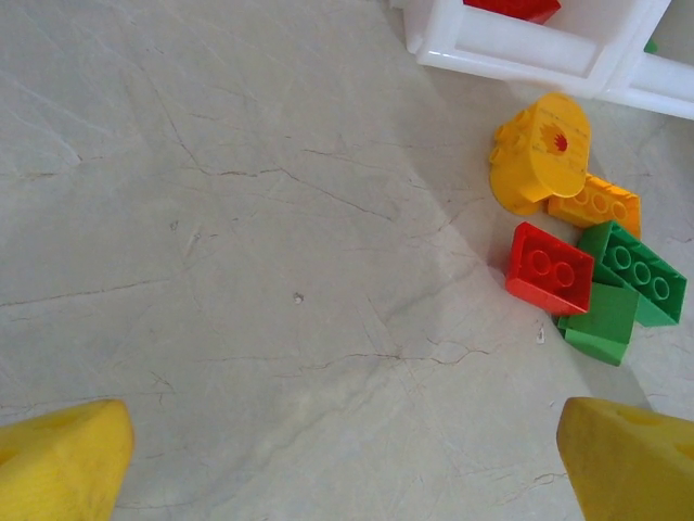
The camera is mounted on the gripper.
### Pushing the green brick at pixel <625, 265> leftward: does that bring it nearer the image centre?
Yes

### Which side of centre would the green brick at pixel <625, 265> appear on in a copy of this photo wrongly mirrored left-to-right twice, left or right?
Right

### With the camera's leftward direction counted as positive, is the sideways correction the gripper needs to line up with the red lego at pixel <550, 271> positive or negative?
Negative

